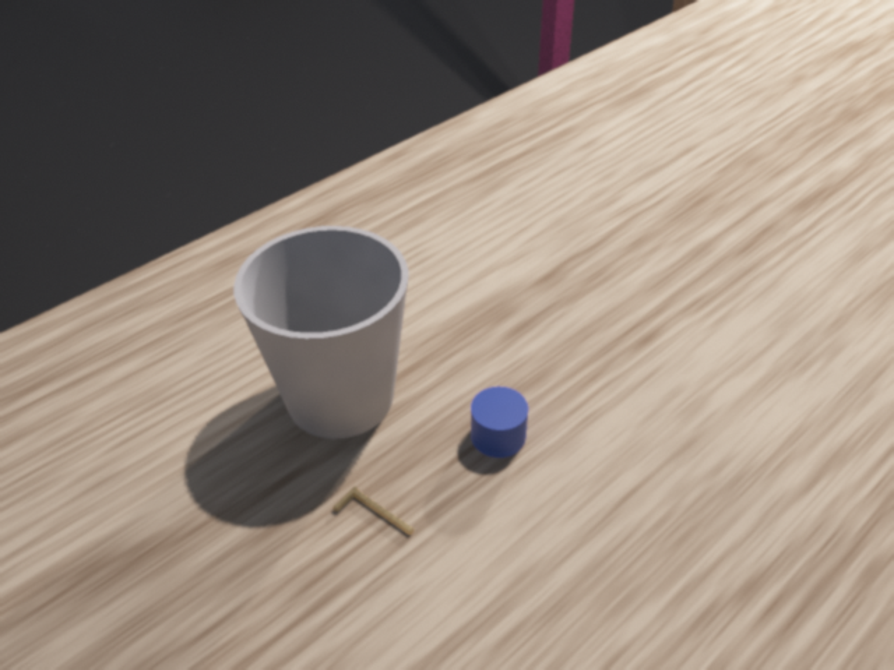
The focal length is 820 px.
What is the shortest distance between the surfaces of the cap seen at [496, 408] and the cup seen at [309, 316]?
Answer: 4.0 cm
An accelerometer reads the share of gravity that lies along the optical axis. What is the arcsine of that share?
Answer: 44 degrees
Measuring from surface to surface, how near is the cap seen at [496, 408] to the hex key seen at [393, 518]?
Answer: 5.3 cm
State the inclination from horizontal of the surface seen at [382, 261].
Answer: 81 degrees
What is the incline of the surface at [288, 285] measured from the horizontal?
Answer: 81 degrees
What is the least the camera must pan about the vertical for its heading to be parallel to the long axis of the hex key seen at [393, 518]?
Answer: 51 degrees
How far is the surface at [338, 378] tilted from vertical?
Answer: 8 degrees
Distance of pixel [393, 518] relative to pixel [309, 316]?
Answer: 11.5 cm
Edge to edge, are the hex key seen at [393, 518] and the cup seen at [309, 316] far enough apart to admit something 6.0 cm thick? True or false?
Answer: false
